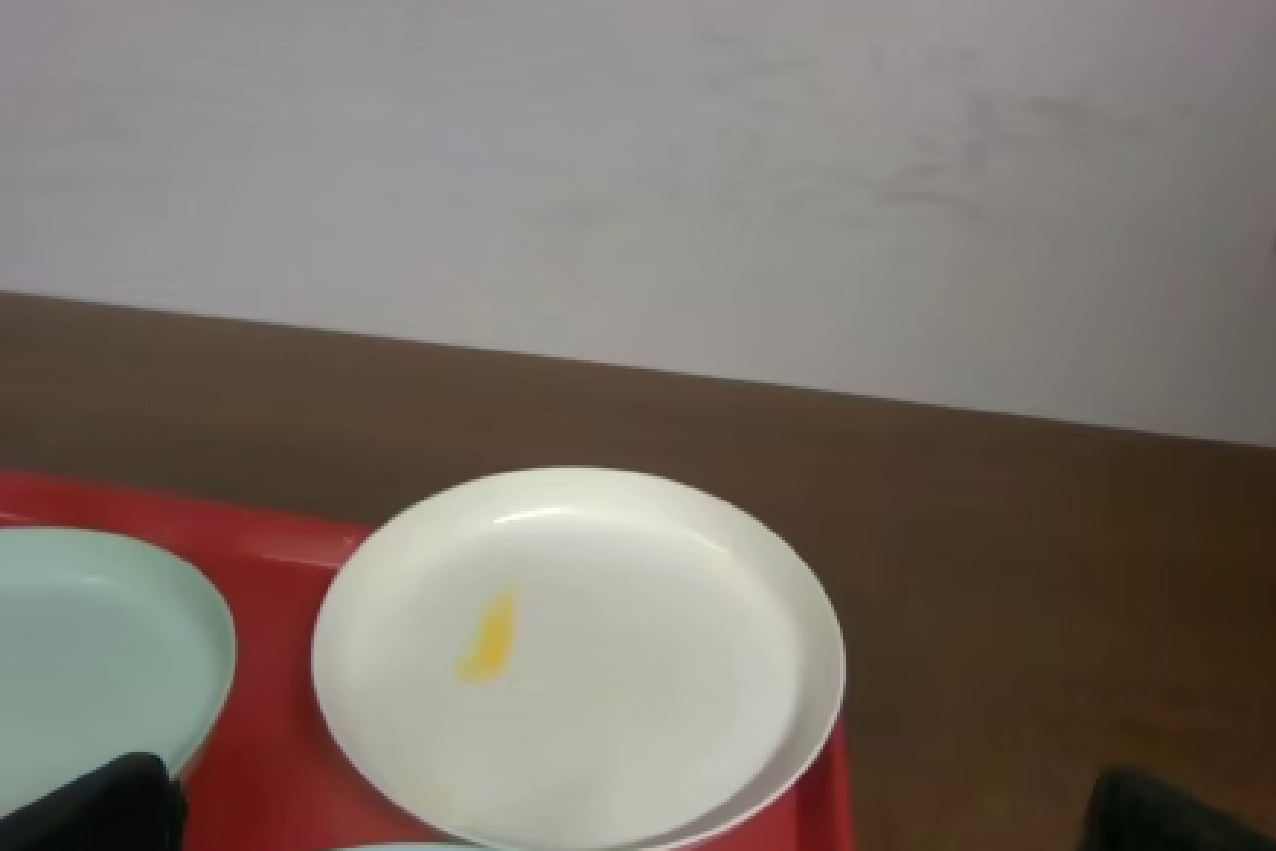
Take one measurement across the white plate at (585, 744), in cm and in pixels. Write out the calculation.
Physical size: about 18.5 cm
Opposite edges: (315, 665), (841, 665)
Size in the image = 841 - 315 = 526 px
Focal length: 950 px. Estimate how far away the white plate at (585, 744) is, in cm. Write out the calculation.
Depth = focal length * physical size / size in the image = 950 * 18.5 / 526 = 33.4 cm
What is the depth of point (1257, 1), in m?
0.496
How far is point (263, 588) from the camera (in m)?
0.387
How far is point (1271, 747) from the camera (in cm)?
36.2
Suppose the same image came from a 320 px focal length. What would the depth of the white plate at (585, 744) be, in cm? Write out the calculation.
Depth = focal length * physical size / size in the image = 320 * 18.5 / 526 = 11.3 cm
